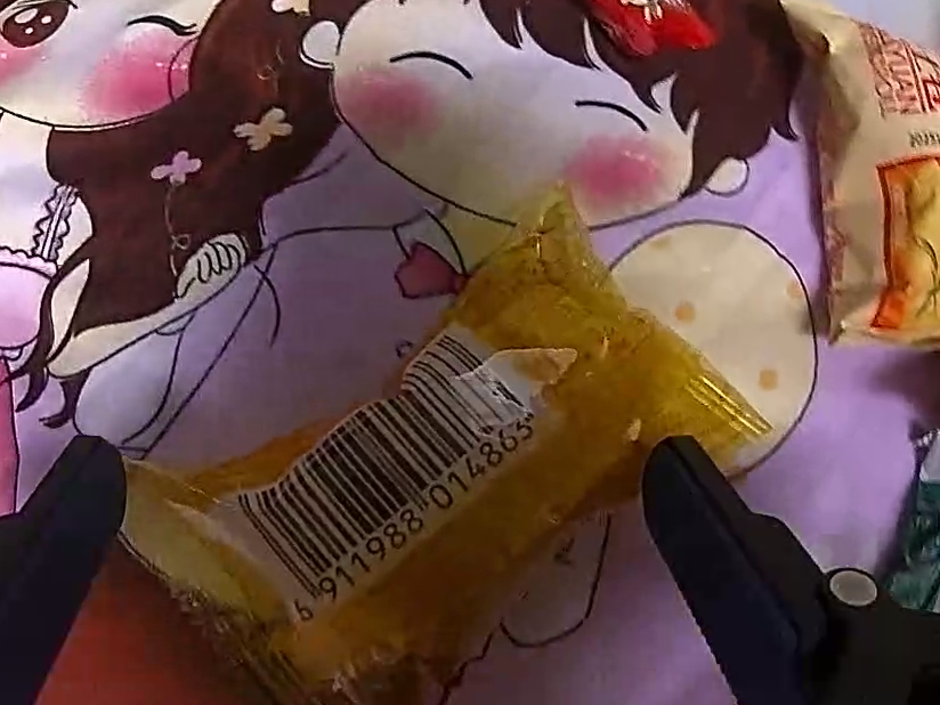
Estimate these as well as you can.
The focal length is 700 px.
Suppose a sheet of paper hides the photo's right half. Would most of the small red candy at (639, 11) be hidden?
Yes

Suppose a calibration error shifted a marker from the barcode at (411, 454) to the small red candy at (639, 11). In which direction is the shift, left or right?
Right

